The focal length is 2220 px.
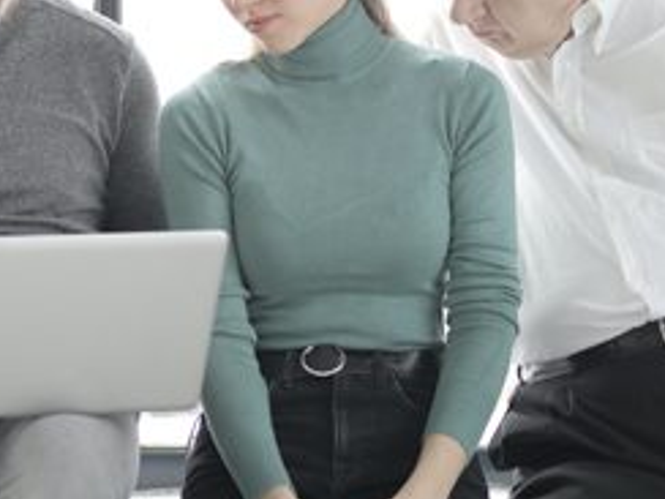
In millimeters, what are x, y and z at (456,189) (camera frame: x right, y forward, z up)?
(135, 2479, 66)

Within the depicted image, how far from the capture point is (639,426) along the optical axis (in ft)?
8.19

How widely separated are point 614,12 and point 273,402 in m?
0.60

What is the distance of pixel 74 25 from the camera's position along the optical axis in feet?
8.31

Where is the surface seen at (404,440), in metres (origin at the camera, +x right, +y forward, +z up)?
(0.08, 2.42, -0.20)

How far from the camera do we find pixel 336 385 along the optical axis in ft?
7.95

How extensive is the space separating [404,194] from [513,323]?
182 mm

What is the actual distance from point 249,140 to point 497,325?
34 centimetres

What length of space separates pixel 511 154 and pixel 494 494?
0.64 metres

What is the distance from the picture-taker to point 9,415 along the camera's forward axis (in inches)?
89.5

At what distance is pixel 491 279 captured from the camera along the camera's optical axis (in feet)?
8.04

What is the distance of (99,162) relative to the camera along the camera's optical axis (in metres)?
2.51

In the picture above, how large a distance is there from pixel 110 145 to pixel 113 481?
1.38 feet

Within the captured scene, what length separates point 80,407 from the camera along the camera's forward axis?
89.5 inches

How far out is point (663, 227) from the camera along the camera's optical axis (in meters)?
2.56

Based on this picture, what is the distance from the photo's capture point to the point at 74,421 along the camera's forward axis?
89.7 inches

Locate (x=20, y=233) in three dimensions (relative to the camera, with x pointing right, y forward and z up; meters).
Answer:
(-0.34, 2.44, 0.02)

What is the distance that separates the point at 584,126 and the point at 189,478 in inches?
24.0
